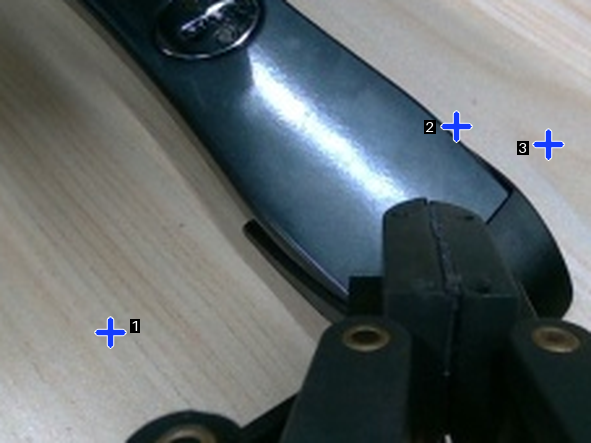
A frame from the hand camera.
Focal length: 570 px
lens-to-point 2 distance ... 5.7 inches
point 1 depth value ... 5.0 inches
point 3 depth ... 5.5 inches
